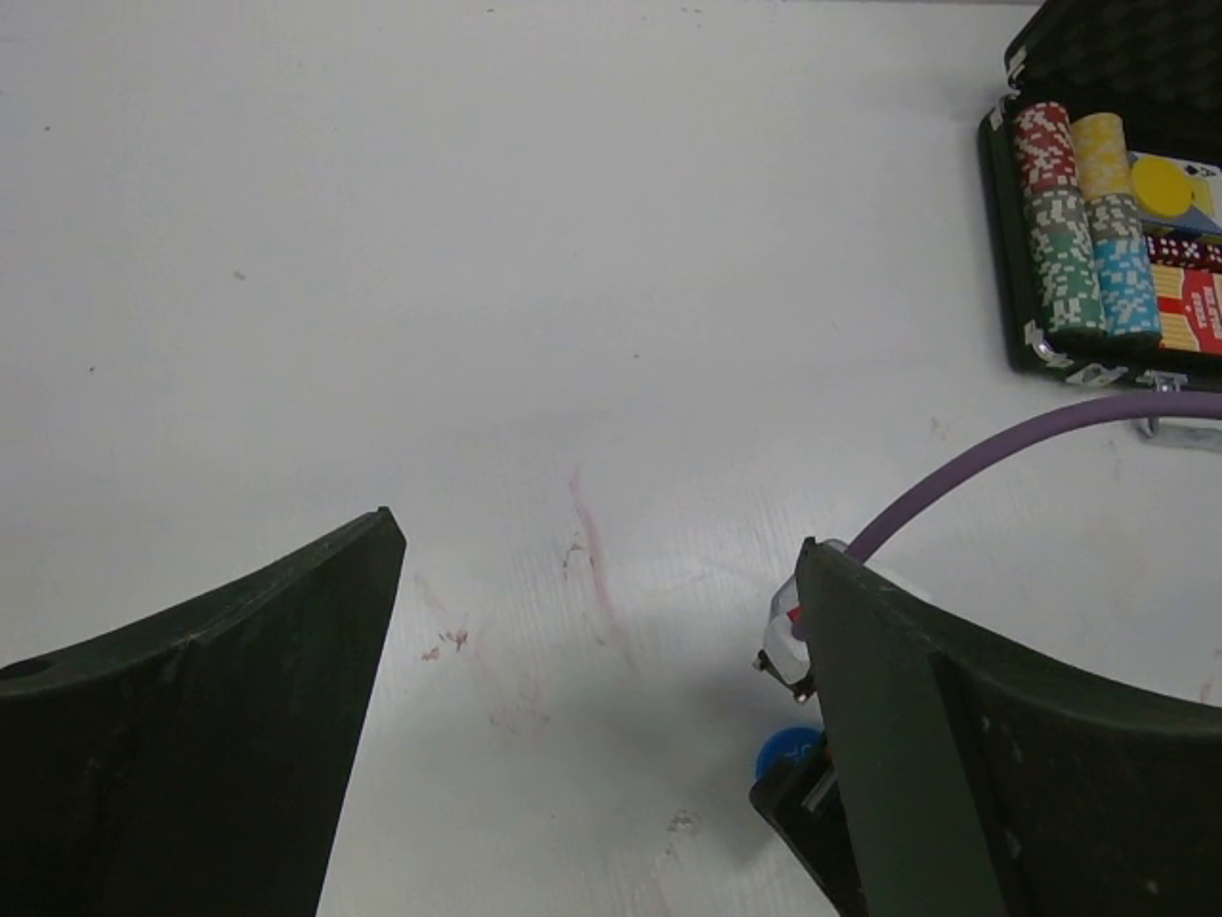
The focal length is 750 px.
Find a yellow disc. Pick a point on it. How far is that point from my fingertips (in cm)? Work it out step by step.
Where the fingertips would meet: at (583, 562), depth ~ 14.9 cm
Yellow disc: at (1159, 182), depth ~ 53.8 cm
Ahead = object depth - fingertip depth = 53.8 - 14.9 = 38.9 cm
Right of the fingertips ~ 40.2 cm
Down from the fingertips ~ -22.6 cm
Straight-line distance = sqrt(ahead**2 + right**2 + down**2) = sqrt(38.9**2 + 40.2**2 + (-22.6)**2) = 60.3 cm
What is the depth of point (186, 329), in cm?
40.0
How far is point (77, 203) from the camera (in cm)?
40.7
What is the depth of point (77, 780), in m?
0.062
